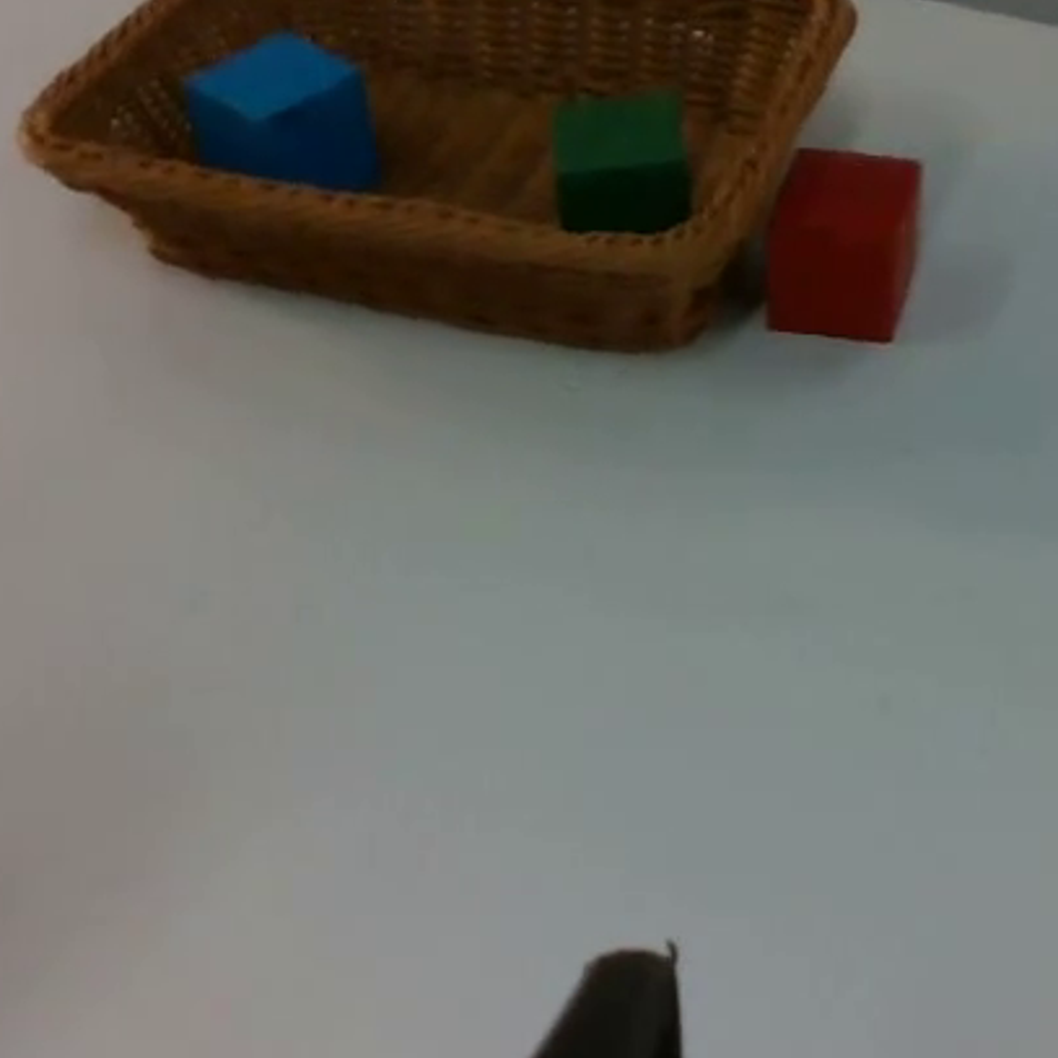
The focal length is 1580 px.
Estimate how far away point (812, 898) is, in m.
0.444
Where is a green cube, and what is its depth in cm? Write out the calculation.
Pixel: (621, 149)
Opposite edges: (555, 170), (687, 159)
Size in the image = √((687 - 555)² + (170 - 159)²) = 132 px
Actual size ≈ 4.7 cm
Depth = focal length · actual size / size in the image = 1580 · 4.7 / 132 = 56.3 cm
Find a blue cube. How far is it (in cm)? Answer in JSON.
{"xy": [278, 115], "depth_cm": 60.8}
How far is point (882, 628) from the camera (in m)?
0.507
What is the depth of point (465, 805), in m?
0.471
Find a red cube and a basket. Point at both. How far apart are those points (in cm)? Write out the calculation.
Red cube: pixel (844, 219), depth ≈ 56.8 cm
Basket: pixel (470, 50), depth ≈ 70.1 cm
Gap in the image plane ≈ 19.0 cm
Depth gap = 70.1 - 56.8 = 13.3 cm
Total distance = √(gap in the image plane² + depth gap²) = √(19.0² + 13.3²) = 23.2 cm
